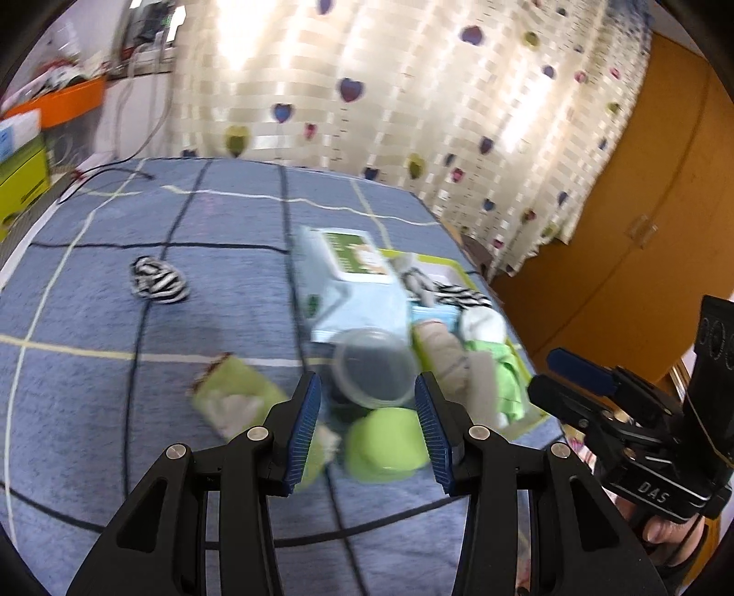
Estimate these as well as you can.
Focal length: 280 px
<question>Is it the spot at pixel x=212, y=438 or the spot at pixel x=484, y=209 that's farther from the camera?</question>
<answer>spot at pixel x=484, y=209</answer>
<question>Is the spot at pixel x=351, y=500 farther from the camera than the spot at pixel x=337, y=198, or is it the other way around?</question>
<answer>spot at pixel x=337, y=198</answer>
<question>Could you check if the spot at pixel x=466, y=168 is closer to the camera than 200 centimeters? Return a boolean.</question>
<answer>True</answer>
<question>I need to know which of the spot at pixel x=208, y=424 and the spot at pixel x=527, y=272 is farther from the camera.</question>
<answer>spot at pixel x=527, y=272</answer>
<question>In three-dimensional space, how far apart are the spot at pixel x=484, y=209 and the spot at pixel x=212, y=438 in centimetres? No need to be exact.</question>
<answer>103</answer>
